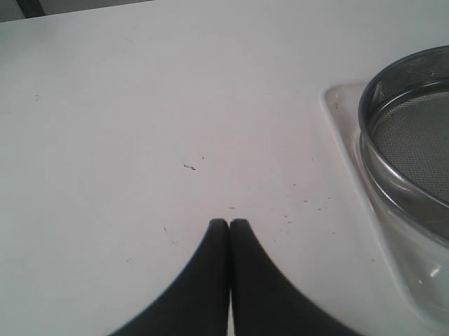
what's the forward distance to the sieve at x=413, y=140 from the fingertips along the tool axis
(Unit: cm) Round it. ~19 cm.
Is the sieve at x=413, y=140 on the left or right of the gripper as seen in the photo? Right.
